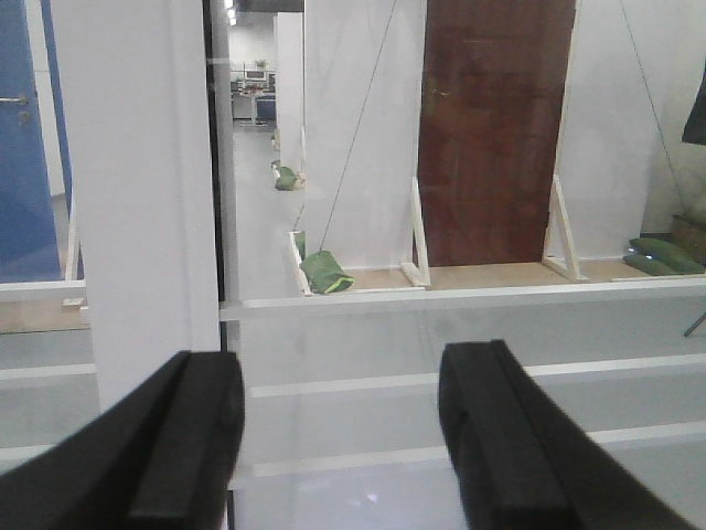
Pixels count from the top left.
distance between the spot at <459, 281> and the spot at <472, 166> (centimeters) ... 8.6
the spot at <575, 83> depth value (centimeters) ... 38.7
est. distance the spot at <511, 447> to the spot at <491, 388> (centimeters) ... 1.5
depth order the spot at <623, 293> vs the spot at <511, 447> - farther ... spot at <623, 293>
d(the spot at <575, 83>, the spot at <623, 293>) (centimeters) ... 15.8
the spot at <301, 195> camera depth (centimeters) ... 38.5
